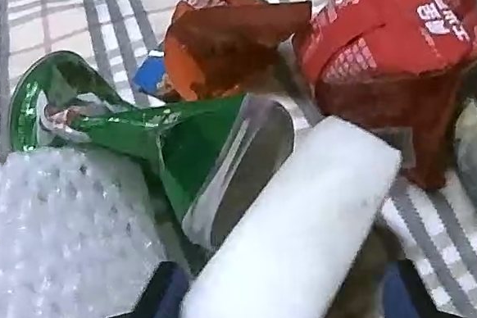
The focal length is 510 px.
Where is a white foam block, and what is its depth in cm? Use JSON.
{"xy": [266, 288], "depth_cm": 10.7}
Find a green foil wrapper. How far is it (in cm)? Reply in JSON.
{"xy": [212, 155], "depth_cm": 12.2}
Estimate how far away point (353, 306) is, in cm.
15.5
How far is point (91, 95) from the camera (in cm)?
15.9
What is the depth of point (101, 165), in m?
0.13
